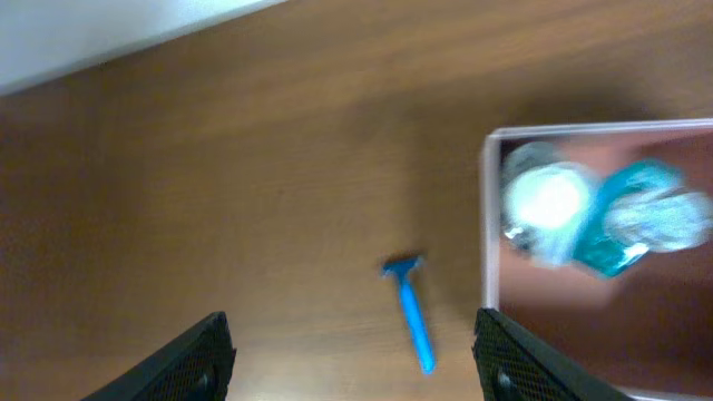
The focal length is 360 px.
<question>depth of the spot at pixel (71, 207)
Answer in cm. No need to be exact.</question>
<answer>~52 centimetres.</answer>
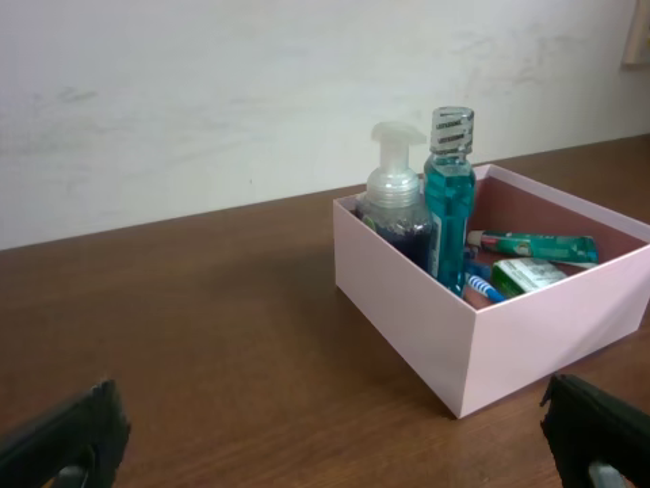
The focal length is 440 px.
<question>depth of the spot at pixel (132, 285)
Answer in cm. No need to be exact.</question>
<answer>~47 centimetres.</answer>
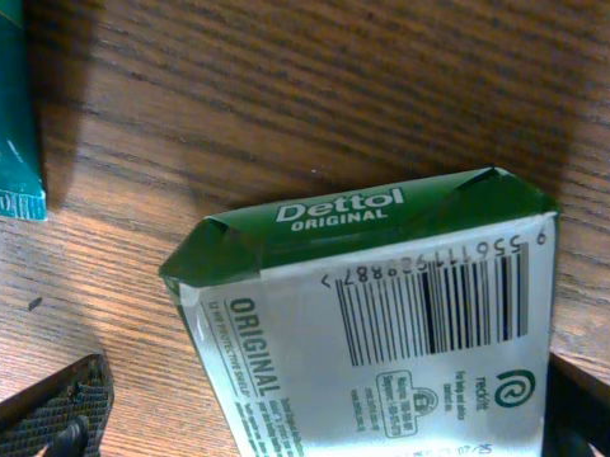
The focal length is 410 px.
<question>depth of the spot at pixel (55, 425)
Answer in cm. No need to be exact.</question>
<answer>~8 centimetres.</answer>
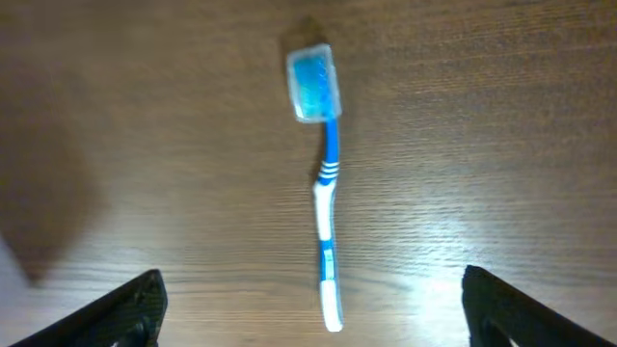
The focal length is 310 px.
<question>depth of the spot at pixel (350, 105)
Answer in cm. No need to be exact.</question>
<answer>~17 centimetres.</answer>
